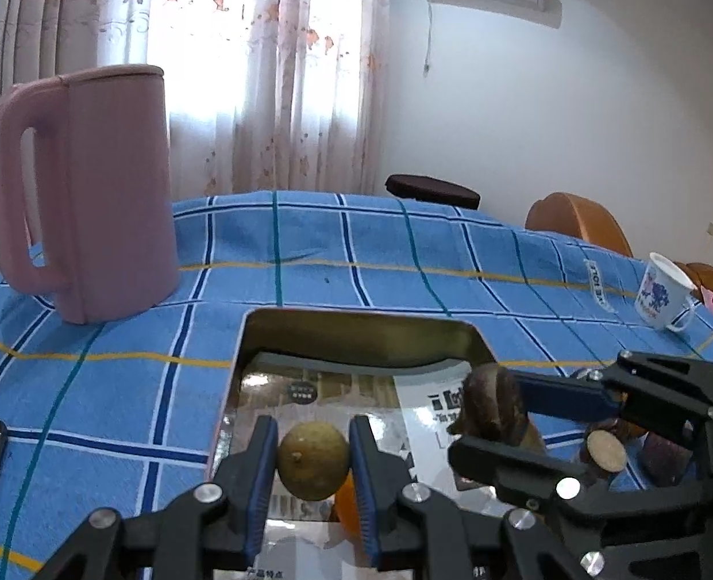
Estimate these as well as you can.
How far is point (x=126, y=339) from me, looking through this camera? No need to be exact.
approximately 0.22 m

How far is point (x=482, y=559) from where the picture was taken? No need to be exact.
approximately 0.06 m

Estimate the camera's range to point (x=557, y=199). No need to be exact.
approximately 1.55 m

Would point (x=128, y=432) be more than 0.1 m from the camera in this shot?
yep

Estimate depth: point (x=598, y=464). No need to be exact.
approximately 0.15 m

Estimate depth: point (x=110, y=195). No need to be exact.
approximately 0.22 m

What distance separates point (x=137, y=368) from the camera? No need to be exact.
approximately 0.20 m

